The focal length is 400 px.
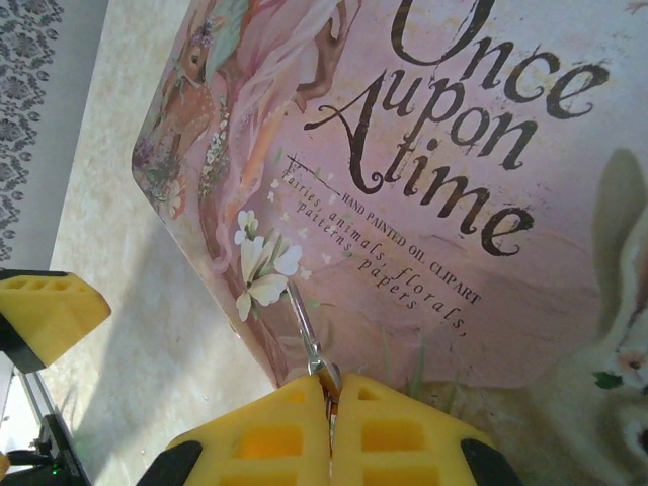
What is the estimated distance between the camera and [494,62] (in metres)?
0.08

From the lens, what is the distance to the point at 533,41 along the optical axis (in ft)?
0.26

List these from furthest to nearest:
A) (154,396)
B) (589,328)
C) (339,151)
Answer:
(154,396) > (339,151) > (589,328)

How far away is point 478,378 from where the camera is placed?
7.8 cm

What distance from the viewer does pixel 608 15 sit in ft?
0.23

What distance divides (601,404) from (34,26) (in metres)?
0.74

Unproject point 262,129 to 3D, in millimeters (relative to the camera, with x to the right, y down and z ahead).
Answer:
(-21, -40, 136)

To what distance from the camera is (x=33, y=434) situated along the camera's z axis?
20.67 inches

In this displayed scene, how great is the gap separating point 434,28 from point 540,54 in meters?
0.03

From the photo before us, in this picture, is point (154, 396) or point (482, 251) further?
point (154, 396)

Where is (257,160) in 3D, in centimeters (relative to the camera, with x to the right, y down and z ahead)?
(-2.3, -3.0, 13.6)

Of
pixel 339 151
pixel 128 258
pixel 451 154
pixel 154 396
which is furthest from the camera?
pixel 128 258

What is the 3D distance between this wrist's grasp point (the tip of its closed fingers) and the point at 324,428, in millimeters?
26

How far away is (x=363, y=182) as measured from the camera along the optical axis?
0.342 ft

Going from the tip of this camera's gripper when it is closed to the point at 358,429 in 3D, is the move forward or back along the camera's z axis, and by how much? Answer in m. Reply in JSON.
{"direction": "back", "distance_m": 0.025}

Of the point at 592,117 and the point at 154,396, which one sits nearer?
the point at 592,117

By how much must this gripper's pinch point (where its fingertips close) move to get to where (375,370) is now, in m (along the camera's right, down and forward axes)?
(0.011, -0.006, 0.001)

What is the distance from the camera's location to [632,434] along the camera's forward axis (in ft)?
0.20

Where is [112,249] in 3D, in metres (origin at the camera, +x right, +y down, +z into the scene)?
(-0.227, 0.002, 0.424)

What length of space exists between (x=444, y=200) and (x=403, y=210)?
1.1cm

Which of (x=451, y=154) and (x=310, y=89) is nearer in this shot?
(x=451, y=154)

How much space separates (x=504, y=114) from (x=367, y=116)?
0.04 m

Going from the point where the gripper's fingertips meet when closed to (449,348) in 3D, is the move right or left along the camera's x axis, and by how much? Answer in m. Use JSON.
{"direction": "right", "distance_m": 0.025}

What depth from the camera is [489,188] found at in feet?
0.27

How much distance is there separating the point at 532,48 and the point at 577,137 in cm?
2.2

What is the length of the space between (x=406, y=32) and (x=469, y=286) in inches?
2.59

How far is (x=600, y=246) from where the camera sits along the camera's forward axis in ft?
0.22
